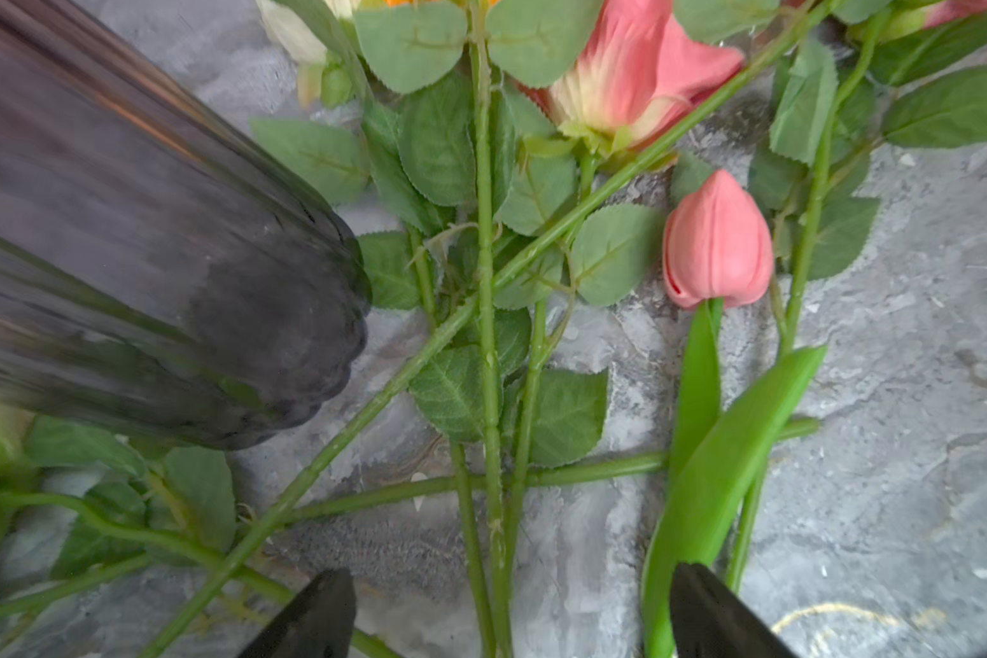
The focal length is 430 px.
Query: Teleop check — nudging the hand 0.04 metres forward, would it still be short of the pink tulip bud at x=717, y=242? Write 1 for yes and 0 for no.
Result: 1
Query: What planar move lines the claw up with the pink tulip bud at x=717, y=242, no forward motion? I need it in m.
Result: 0.068 metres to the right and 0.051 metres up, roughly.
